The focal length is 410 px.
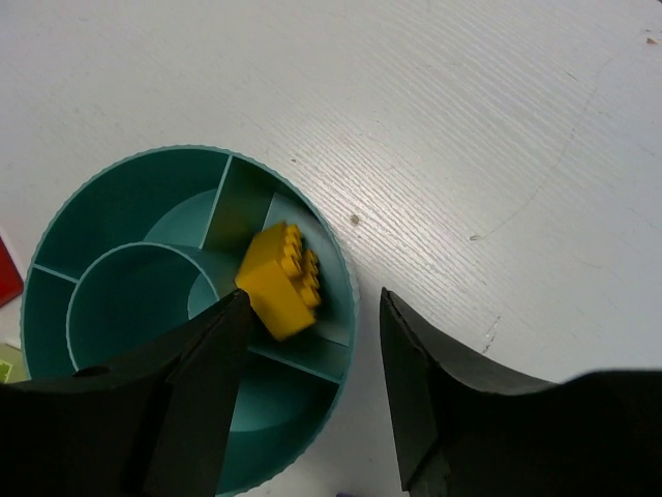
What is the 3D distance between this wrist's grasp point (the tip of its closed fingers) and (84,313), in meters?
0.088

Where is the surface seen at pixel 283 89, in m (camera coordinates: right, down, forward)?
(-0.031, -0.108, 0.265)

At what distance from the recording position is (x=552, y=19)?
0.246m

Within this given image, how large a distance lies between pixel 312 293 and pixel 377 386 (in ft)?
0.388

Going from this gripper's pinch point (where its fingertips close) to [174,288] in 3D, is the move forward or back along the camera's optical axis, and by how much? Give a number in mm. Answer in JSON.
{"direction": "forward", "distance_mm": 61}

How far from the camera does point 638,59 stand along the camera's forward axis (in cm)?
23.9

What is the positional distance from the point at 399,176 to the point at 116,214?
0.162m

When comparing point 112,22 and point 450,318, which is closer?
point 450,318

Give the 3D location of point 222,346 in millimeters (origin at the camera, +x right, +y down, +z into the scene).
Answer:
(-30, 26, 114)

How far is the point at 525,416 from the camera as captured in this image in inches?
1.80

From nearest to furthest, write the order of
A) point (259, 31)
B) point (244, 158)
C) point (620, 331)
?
1. point (244, 158)
2. point (620, 331)
3. point (259, 31)

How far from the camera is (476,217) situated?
247 millimetres

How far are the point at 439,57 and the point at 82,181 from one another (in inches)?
10.02

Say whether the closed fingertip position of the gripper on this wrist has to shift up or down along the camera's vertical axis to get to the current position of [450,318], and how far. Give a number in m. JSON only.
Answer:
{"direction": "down", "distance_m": 0.022}

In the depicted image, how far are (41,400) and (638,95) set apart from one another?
1.017ft

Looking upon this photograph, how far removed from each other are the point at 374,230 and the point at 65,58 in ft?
0.831

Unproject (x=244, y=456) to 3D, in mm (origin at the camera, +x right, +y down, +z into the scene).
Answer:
(-39, 91, 182)

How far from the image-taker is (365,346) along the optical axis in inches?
9.89

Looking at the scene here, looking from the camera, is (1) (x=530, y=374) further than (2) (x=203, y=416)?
Yes

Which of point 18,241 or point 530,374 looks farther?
point 18,241

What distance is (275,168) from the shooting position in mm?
264

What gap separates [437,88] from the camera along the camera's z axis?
0.253 metres

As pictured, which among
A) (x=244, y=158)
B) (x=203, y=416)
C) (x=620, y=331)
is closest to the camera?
(x=203, y=416)

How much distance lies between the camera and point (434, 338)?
99 millimetres

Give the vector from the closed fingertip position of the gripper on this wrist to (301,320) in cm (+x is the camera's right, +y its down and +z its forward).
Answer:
(-0.5, 0.9, 0.7)

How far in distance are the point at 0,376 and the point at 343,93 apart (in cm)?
28.7

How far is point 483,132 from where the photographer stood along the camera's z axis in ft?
0.815
